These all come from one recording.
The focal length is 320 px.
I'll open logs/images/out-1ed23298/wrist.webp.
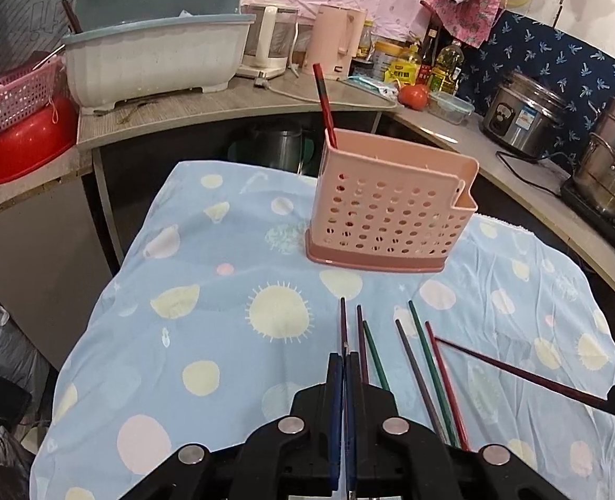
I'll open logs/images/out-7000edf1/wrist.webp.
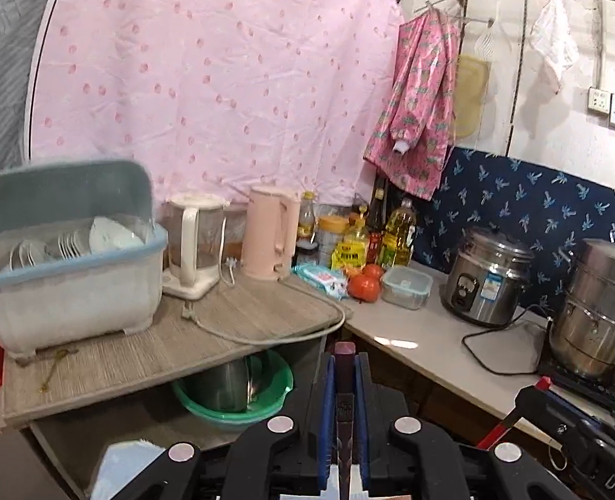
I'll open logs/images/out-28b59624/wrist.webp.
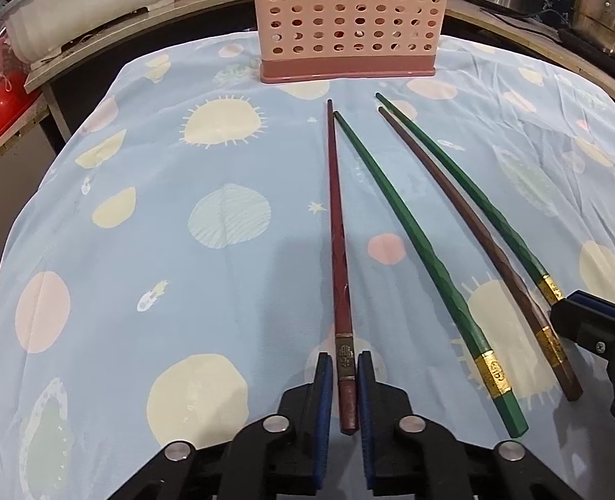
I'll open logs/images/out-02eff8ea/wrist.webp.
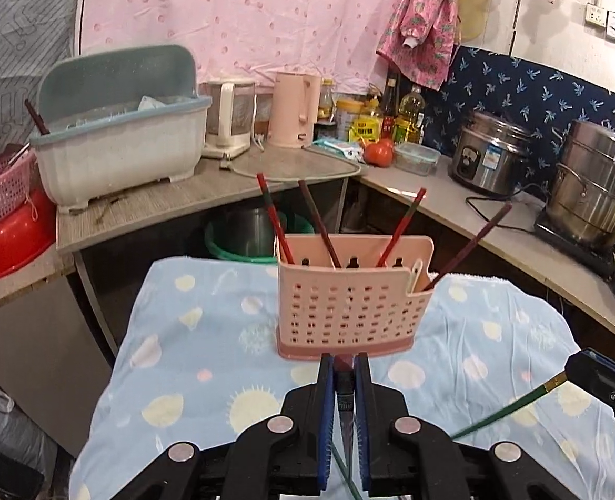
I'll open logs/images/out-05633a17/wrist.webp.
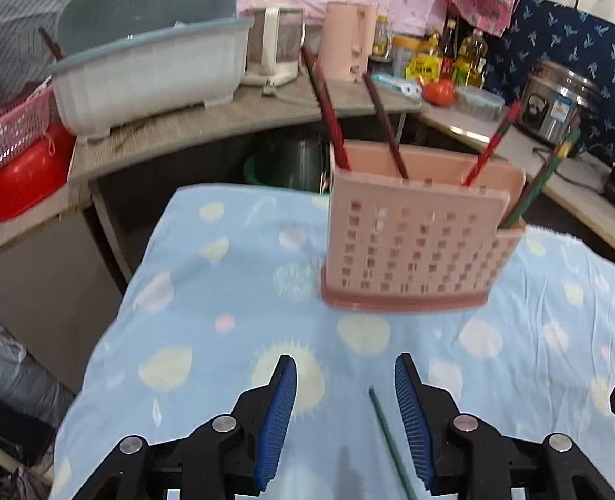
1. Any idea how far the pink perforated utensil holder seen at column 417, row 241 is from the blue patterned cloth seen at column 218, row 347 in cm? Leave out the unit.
19.3
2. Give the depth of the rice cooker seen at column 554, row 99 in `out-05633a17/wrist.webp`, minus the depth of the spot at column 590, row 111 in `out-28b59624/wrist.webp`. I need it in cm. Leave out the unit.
38.1
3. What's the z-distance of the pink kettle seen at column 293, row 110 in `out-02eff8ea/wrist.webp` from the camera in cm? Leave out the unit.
92.9
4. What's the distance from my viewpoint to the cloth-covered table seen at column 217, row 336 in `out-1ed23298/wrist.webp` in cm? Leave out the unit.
28.7
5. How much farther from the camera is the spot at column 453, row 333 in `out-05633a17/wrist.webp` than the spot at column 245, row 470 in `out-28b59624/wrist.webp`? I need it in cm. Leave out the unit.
23.1
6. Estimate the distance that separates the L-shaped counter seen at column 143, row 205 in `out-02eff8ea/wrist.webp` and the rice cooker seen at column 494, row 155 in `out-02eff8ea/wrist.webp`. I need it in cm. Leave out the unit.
96.9
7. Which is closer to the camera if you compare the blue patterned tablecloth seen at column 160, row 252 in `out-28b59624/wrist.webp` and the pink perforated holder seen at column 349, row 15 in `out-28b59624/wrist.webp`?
blue patterned tablecloth
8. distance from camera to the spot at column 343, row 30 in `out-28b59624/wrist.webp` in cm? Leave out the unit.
25.1
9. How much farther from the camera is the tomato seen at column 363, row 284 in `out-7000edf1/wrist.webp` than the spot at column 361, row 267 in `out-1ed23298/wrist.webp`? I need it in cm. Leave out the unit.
52.6
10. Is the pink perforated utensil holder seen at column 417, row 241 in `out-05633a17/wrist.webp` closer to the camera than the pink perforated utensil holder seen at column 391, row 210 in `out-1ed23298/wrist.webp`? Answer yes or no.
yes
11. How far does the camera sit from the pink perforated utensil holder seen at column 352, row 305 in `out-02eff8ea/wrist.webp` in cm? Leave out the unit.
35.1
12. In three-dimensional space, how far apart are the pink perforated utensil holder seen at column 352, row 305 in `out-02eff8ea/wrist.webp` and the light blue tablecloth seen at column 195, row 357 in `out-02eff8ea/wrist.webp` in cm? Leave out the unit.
20.8
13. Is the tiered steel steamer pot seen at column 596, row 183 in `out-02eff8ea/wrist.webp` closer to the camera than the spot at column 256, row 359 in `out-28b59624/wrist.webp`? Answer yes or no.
no
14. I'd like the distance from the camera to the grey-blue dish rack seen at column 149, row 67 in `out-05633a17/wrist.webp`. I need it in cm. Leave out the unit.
45.9
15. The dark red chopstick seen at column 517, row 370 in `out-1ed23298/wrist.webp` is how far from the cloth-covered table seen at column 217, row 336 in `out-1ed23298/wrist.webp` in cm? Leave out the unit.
33.1
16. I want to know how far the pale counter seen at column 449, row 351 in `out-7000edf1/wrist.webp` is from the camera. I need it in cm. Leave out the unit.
71.1
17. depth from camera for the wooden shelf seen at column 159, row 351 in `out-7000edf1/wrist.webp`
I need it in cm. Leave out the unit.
53.3
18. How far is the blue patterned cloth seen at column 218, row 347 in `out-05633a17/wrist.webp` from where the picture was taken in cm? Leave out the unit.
26.9
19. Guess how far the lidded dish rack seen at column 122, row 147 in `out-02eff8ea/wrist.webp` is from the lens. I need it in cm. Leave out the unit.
55.0
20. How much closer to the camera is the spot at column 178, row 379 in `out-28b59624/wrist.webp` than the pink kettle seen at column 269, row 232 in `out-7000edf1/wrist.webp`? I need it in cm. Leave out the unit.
73.2
